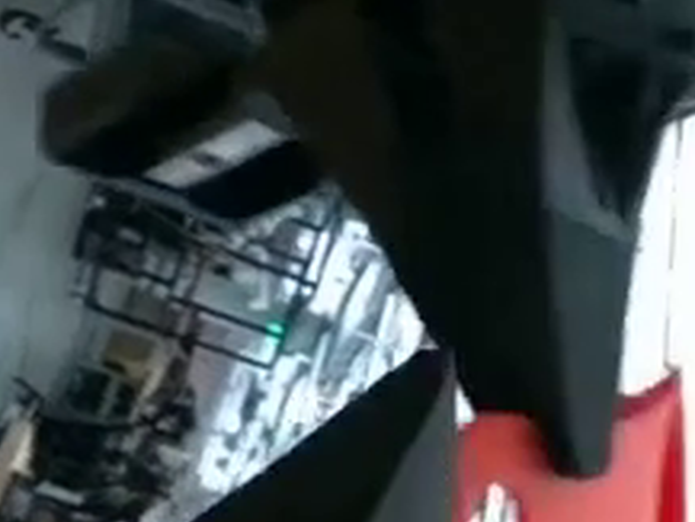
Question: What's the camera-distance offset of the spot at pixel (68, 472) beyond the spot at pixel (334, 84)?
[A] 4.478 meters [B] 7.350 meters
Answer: [A]

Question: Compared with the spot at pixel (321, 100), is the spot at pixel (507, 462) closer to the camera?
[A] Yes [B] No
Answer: [A]

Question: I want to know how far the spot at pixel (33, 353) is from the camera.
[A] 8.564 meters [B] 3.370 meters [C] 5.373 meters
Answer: [C]

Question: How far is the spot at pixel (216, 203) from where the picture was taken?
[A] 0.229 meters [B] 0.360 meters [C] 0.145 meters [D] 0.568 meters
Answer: [A]

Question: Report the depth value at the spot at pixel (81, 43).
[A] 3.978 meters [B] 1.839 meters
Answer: [A]

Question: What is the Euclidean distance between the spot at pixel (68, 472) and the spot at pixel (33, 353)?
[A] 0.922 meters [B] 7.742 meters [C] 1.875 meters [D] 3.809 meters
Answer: [A]

